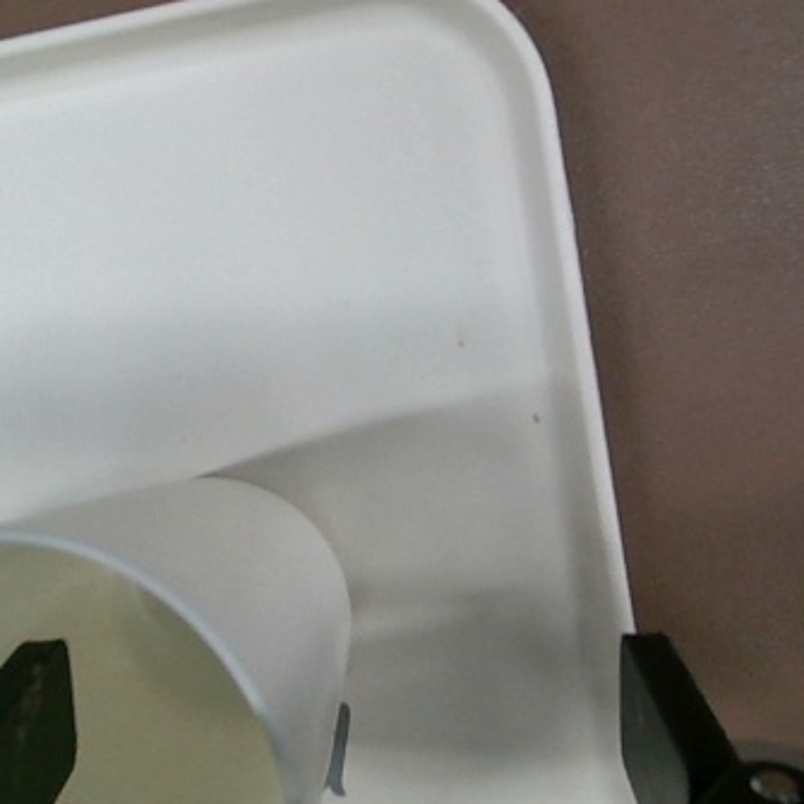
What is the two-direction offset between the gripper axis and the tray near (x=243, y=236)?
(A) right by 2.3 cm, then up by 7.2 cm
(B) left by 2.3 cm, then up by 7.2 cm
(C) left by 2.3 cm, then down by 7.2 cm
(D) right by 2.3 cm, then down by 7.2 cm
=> (B) left by 2.3 cm, then up by 7.2 cm
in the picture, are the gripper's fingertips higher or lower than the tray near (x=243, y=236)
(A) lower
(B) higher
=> (A) lower
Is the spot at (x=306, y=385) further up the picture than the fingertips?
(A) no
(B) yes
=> (B) yes
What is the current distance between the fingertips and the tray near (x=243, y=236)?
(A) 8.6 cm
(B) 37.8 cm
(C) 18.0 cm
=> (A) 8.6 cm
